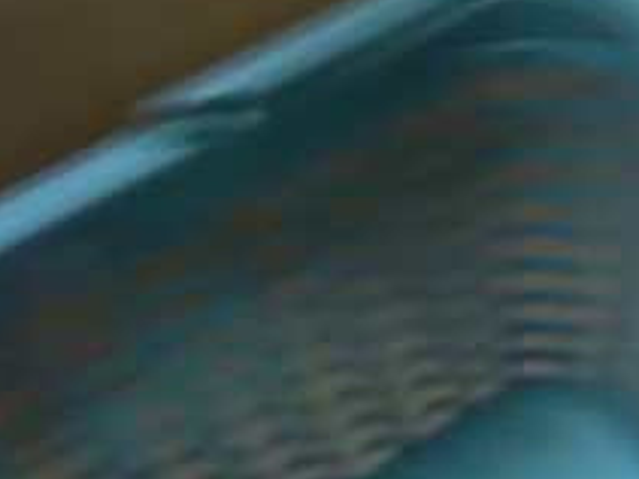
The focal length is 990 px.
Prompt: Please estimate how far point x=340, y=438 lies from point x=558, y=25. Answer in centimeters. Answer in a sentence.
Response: distance from point x=340, y=438 to point x=558, y=25 is roughly 22.1 centimeters

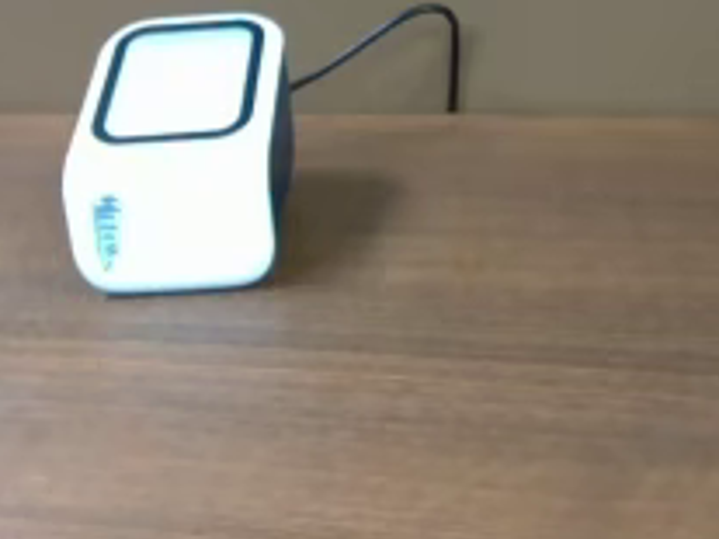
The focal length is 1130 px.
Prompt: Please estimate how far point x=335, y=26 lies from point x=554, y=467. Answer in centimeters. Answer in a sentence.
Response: distance from point x=335, y=26 to point x=554, y=467 is roughly 33.6 centimeters

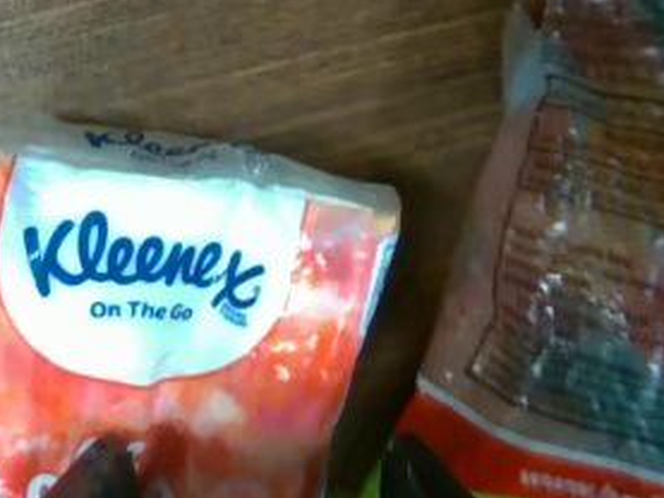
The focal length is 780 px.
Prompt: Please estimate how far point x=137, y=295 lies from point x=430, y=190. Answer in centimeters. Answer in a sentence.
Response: distance from point x=137, y=295 to point x=430, y=190 is roughly 4.9 centimeters

